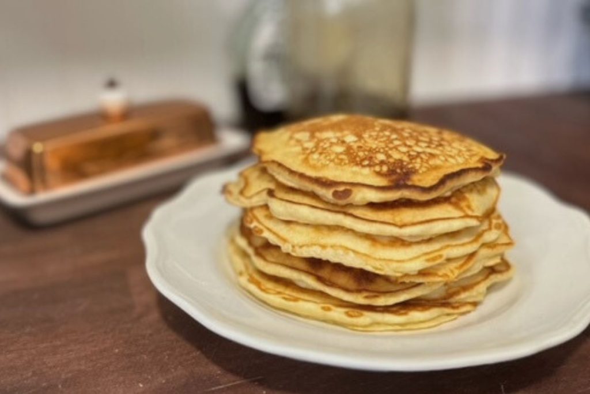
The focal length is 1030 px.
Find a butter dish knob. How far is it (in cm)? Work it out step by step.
Location: (114, 101)
Edges: (110, 78), (117, 121)
Span in pixels = √((117 − 110)² + (121 − 78)²) = 44 px
Physical span ≈ 3.1 cm
Distance = focal length × physical span ÷ span in pixels = 1030 × 3.1 ÷ 44 = 72.6 cm
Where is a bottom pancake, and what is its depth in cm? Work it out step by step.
Location: (340, 308)
Edges: (238, 279), (469, 311)
Span in pixels = √((469 − 238)² + (311 − 279)²) = 233 px
Physical span ≈ 11.9 cm
Distance = focal length × physical span ÷ span in pixels = 1030 × 11.9 ÷ 233 = 52.6 cm
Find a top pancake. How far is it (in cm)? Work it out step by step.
Location: (373, 158)
Edges: (254, 152), (500, 164)
Span in pixels = √((500 − 254)² + (164 − 152)²) = 246 px
Physical span ≈ 12.8 cm
Distance = focal length × physical span ÷ span in pixels = 1030 × 12.8 ÷ 246 = 53.6 cm
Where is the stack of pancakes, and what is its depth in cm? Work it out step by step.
Location: (370, 223)
Edges: (226, 197), (507, 232)
Span in pixels = √((507 − 226)² + (232 − 197)²) = 283 px
Physical span ≈ 14.4 cm
Distance = focal length × physical span ÷ span in pixels = 1030 × 14.4 ÷ 283 = 52.4 cm
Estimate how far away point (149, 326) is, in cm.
55.2
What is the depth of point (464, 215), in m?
0.513
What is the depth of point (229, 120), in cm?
92.6
